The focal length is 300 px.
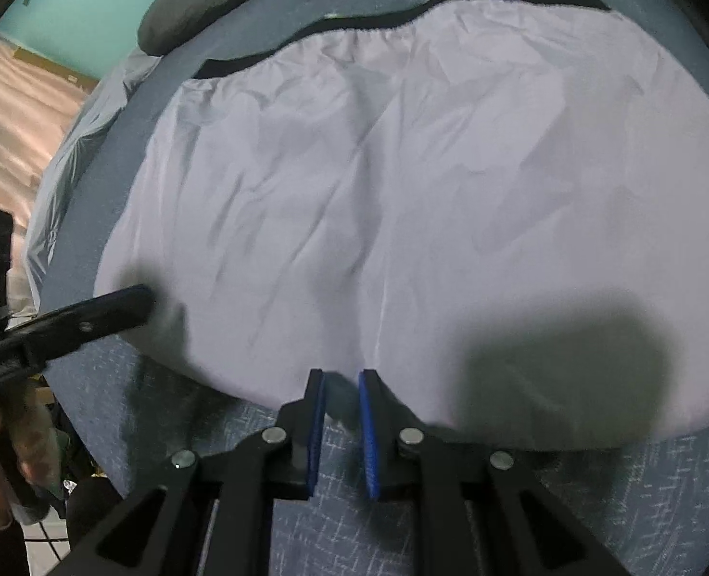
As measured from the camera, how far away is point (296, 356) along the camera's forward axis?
0.420 feet

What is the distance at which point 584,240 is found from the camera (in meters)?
0.100

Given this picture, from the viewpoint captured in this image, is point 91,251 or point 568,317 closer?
point 568,317

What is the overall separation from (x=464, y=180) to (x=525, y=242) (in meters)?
0.041

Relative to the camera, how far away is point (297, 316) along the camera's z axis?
0.129 metres

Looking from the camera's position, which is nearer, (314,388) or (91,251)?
(314,388)

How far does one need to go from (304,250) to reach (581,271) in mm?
125

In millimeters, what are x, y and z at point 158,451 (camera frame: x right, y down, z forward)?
(-152, 126, 168)

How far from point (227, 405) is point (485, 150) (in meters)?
0.200

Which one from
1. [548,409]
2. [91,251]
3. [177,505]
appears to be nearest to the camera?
[177,505]

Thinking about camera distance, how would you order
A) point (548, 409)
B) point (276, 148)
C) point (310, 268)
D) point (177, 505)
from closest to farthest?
point (177, 505) < point (548, 409) < point (310, 268) < point (276, 148)

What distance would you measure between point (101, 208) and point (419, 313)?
0.599 m

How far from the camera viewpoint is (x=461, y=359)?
0.107 m

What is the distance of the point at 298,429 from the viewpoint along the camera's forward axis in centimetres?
8.0

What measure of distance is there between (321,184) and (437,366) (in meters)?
0.104

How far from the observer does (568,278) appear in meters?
0.099

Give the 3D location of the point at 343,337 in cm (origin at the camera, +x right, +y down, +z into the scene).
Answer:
(-0.5, 2.2, 12.8)

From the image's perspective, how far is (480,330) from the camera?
106 millimetres

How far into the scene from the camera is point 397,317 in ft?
0.399

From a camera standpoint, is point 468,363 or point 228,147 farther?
point 228,147

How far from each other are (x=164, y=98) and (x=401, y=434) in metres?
0.719

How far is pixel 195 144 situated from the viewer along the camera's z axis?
184 mm

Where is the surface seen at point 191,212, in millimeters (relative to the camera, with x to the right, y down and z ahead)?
(-105, -50, 168)
